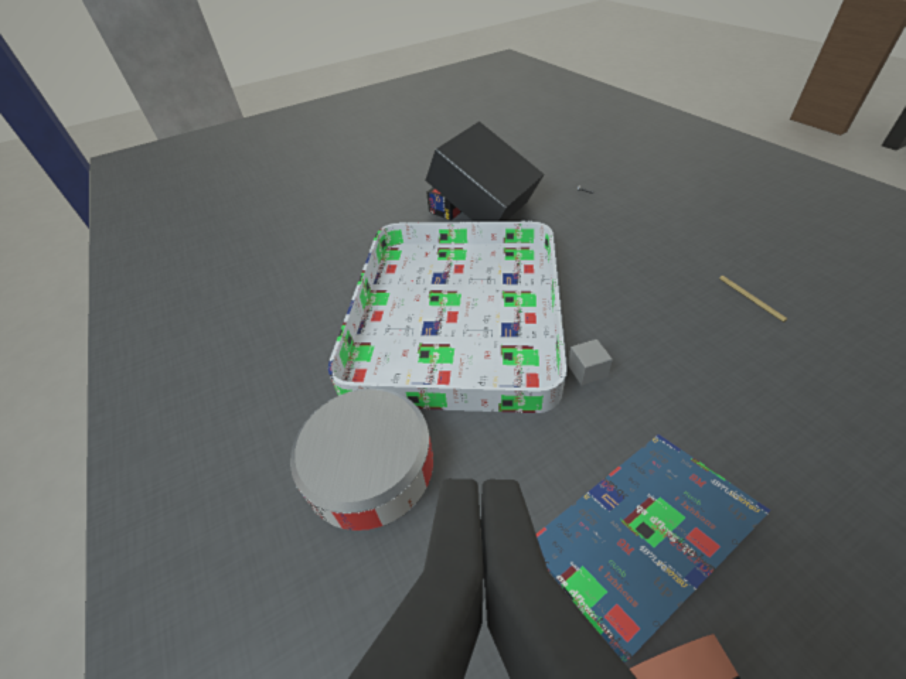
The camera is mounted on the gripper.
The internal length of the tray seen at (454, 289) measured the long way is 19.9 cm.
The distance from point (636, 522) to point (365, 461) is 16.0 cm.
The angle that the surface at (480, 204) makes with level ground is 90°.
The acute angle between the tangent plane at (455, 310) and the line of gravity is 90°.
